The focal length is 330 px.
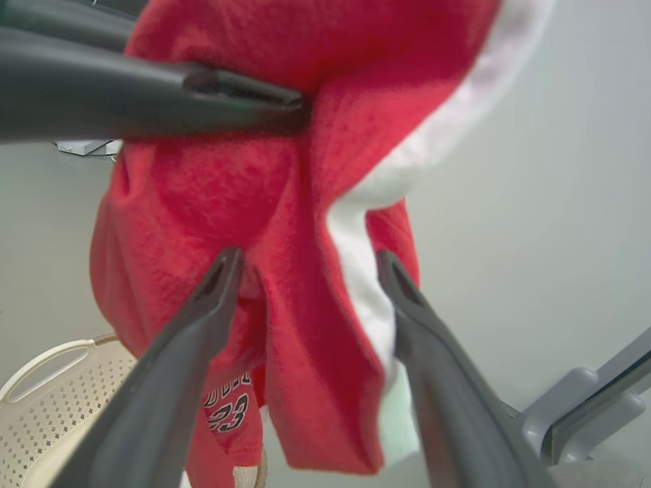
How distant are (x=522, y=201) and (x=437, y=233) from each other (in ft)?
0.454

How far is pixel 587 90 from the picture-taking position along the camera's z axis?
0.425 m

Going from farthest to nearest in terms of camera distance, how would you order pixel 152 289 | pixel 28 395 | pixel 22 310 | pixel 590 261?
pixel 22 310
pixel 590 261
pixel 28 395
pixel 152 289

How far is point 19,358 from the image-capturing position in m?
0.505

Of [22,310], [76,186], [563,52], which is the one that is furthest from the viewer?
[76,186]

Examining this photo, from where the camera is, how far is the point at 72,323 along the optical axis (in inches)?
22.90

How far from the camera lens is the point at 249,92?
2.77 inches

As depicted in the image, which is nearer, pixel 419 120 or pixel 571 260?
pixel 419 120

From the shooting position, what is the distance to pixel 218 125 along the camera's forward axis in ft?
0.232

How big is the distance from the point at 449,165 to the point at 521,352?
36.1cm

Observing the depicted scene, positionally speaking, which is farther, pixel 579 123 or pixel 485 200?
pixel 485 200

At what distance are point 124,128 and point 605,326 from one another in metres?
0.676

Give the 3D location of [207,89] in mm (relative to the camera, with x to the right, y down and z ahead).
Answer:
(-25, -32, 67)

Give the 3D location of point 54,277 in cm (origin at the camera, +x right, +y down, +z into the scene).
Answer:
(-56.1, 7.0, 64.4)

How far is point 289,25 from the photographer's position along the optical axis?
0.062 metres

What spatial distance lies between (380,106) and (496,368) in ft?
2.311

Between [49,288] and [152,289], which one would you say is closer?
[152,289]

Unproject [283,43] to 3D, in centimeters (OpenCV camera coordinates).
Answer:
(-0.8, -4.0, 6.4)

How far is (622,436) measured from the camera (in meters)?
0.569

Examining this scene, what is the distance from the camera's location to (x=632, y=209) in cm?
44.9

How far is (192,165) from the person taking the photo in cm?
8.1

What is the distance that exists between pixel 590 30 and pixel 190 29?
53.6 centimetres

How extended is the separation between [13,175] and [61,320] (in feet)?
1.877
